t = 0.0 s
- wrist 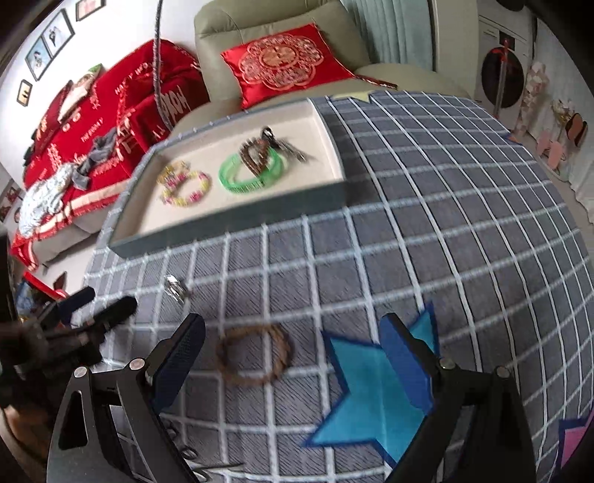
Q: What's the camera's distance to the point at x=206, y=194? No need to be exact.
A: 264 millimeters, roughly.
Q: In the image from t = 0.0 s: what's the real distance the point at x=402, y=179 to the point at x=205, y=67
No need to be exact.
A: 1087 millimeters or so.
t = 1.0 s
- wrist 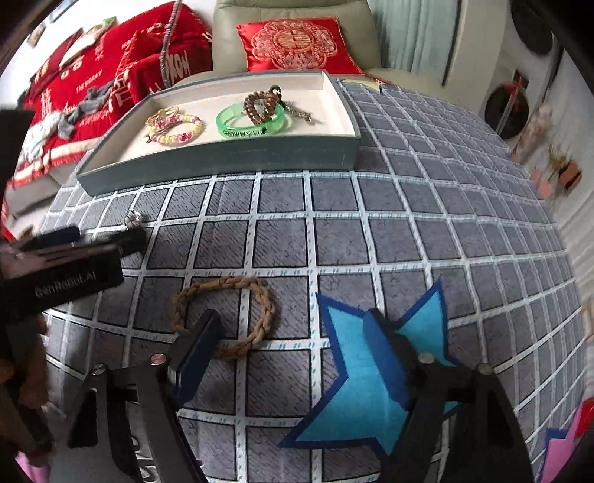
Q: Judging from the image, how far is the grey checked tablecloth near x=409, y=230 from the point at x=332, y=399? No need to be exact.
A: I'd say 123 millimeters.
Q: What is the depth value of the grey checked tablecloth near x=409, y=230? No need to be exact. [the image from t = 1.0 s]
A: Close to 151 millimeters.
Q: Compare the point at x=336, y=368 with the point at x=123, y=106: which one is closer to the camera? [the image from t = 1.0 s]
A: The nearer one is the point at x=336, y=368.
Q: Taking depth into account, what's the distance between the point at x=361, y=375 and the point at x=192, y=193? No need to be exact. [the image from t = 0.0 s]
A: roughly 276 millimeters
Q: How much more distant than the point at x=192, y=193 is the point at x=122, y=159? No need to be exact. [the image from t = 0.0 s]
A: Looks like 407 millimeters.
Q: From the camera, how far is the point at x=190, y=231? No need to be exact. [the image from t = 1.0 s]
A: 152 millimeters, roughly.
